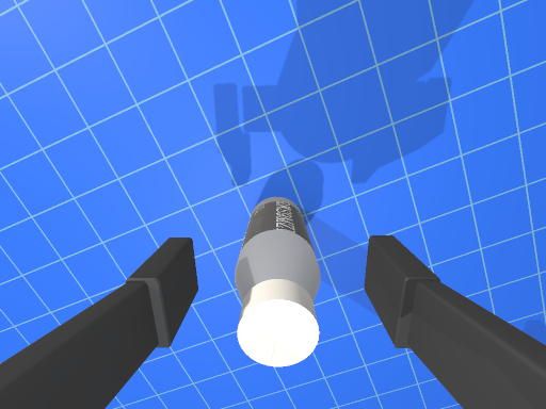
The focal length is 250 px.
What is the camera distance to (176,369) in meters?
0.252

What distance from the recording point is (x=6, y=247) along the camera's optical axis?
0.217 m

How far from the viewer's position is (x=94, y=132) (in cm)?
19.0

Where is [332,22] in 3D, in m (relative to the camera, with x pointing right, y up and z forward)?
(0.040, 0.123, 0.169)

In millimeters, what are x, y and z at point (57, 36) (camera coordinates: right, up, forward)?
(-149, 116, 173)

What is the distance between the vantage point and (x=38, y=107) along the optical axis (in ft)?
0.609

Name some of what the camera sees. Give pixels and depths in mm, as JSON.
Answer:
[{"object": "bottle", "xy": [277, 280], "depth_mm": 99}]

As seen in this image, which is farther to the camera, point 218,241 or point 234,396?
point 234,396

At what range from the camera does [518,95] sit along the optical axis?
18.0 centimetres

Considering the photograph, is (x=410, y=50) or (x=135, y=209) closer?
(x=410, y=50)

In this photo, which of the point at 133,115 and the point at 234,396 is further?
the point at 234,396

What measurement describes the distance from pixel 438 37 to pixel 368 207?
12.6cm

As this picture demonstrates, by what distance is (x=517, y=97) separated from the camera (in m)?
0.180

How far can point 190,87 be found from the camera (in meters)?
0.181

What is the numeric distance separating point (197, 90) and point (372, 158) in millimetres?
140

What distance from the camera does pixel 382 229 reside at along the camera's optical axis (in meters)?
0.209

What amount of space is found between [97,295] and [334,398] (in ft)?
0.840

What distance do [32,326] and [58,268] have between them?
7.3 centimetres
